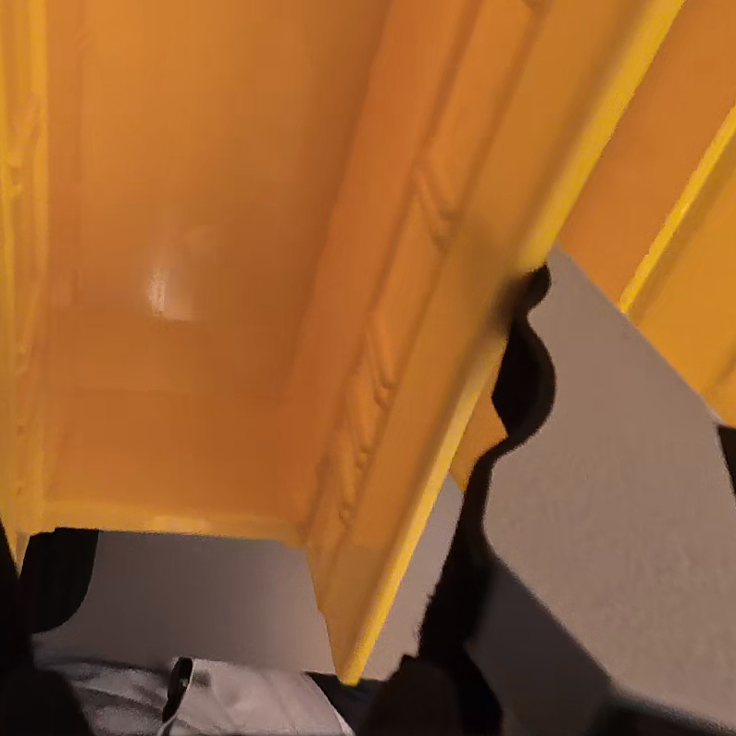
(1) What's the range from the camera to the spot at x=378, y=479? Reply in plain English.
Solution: The spot at x=378, y=479 appears at a camera distance of 0.191 meters.
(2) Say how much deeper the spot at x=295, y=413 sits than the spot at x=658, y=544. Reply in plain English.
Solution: Measured from the camera, the spot at x=295, y=413 sits behind the spot at x=658, y=544 by 0.180 meters.
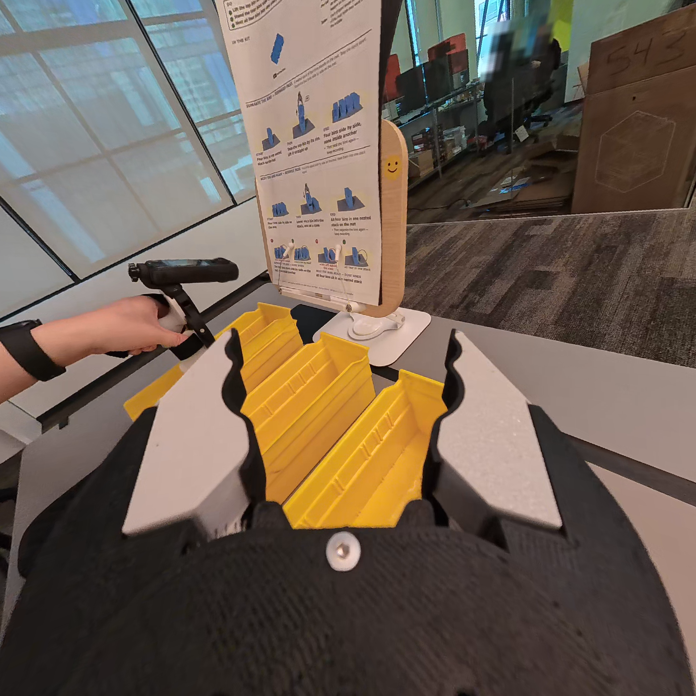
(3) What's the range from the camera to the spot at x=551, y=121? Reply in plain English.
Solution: The spot at x=551, y=121 appears at a camera distance of 4.379 meters.
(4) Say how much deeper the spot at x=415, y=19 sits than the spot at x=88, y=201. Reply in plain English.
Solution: Measured from the camera, the spot at x=415, y=19 sits behind the spot at x=88, y=201 by 1.788 meters.
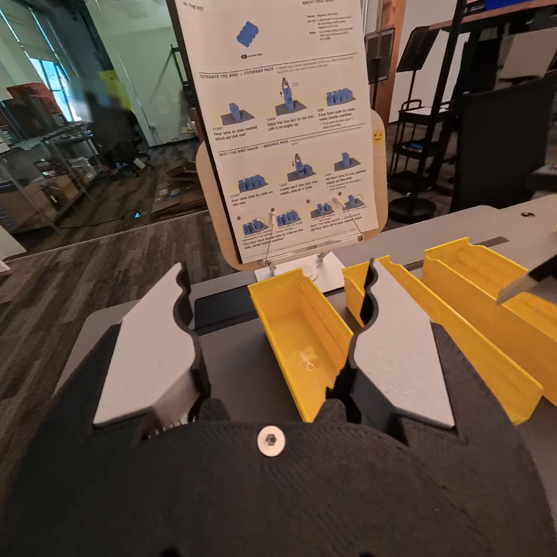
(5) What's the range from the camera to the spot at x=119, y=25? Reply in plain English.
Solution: The spot at x=119, y=25 appears at a camera distance of 4.458 meters.
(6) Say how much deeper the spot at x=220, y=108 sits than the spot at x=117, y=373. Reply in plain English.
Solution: Measured from the camera, the spot at x=220, y=108 sits behind the spot at x=117, y=373 by 0.288 meters.
